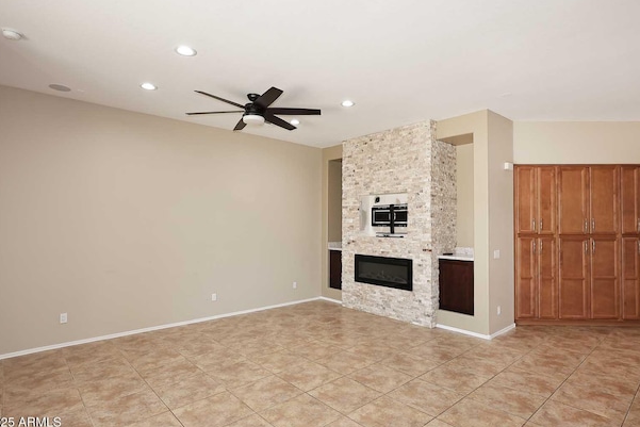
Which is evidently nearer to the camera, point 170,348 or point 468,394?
point 468,394

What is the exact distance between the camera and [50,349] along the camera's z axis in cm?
437

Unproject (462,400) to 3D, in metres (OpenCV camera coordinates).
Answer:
(1.28, 1.68, 3.08)

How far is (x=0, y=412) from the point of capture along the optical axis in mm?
2953

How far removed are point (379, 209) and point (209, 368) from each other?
3.73m

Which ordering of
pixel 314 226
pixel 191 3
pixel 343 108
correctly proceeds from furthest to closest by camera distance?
pixel 314 226 > pixel 343 108 > pixel 191 3

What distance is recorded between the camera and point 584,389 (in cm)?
330

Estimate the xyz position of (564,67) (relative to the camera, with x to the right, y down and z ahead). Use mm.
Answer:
(2510, -1494, 3533)

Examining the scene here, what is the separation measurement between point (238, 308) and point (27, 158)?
366cm

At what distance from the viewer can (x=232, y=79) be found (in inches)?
155

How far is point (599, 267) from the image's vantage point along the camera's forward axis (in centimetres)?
533

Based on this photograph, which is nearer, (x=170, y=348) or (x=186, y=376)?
(x=186, y=376)

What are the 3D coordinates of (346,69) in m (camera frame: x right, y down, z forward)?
(0.28, -1.51, 3.65)

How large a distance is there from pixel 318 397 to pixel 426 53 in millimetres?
3346

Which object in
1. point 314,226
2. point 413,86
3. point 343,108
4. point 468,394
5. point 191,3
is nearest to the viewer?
point 191,3

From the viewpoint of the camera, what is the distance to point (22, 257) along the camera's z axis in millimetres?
4255

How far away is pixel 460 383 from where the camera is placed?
3414 mm

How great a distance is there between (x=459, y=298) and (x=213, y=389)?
3.60 meters

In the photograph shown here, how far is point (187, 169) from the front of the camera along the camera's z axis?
221 inches

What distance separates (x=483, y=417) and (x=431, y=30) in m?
3.21

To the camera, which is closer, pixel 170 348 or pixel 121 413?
pixel 121 413

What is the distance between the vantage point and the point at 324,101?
15.2 ft

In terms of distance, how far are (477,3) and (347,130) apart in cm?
361
